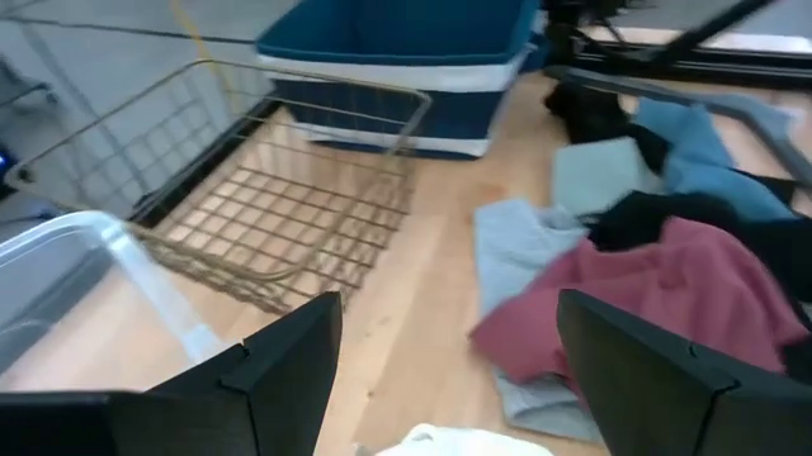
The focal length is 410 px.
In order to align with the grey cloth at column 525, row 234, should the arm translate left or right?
Right.
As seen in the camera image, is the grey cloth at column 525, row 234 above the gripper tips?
Yes.
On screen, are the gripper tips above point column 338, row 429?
Yes.
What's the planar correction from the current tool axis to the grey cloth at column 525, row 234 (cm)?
Right by 10 cm / down by 8 cm.
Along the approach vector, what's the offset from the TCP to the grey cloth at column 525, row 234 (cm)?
Approx. 26 cm.
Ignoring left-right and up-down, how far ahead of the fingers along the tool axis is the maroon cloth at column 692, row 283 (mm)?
Approx. 114 mm.
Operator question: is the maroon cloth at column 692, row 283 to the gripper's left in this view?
No.
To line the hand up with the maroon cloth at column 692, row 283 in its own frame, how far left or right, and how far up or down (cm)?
Right by 15 cm / down by 5 cm.
